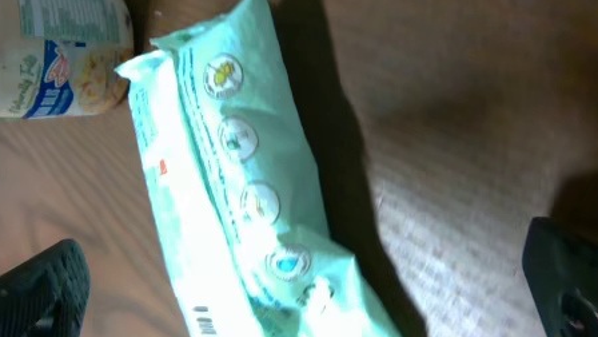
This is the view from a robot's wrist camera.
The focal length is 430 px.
Input: If this photo were rotated a quarter turn anticlockwise, which part would the jar at x=2, y=40 end up in, bottom or top?
Output: bottom
Input: To shift the view from the jar at x=2, y=40 toward the pale green pouch at x=272, y=290, should the camera pan left or right?
Output: right
